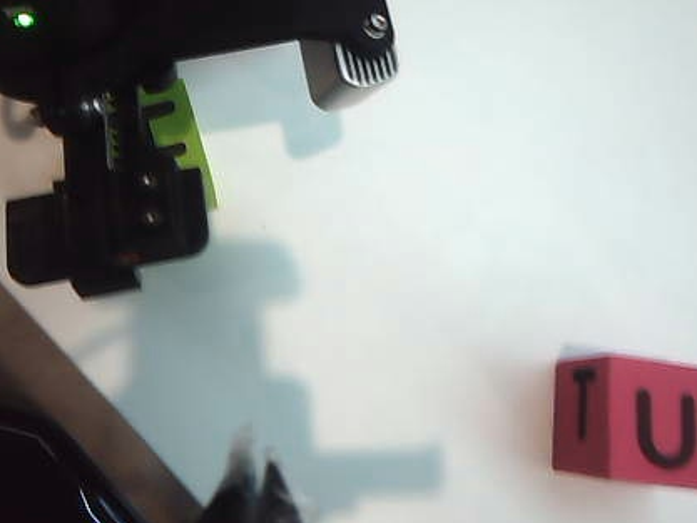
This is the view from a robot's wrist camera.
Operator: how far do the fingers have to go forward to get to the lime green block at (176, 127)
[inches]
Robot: Roughly 9.0 in ahead of the tips.
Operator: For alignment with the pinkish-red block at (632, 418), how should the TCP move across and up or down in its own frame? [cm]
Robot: The in-plane displacement from the gripper axis to the pinkish-red block at (632, 418) amounts to 12.9 cm right and 16.1 cm down.
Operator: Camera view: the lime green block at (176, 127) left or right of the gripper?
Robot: Left.
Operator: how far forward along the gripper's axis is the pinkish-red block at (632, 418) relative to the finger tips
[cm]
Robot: 15.4 cm forward.
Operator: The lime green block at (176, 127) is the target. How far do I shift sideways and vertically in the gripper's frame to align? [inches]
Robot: The in-plane displacement from the gripper axis to the lime green block at (176, 127) amounts to 2.4 in left and 2.7 in down.
